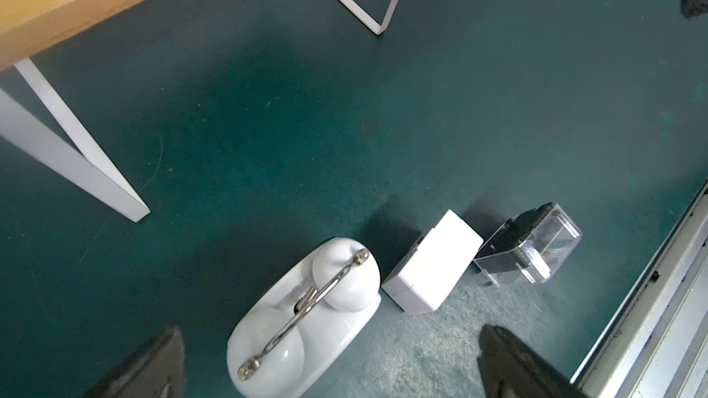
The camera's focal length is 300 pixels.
- Which is the closer one to the gripper tips, the white square clock seen at column 433, row 270 or the white twin-bell clock seen at column 305, row 321?
- The white twin-bell clock.
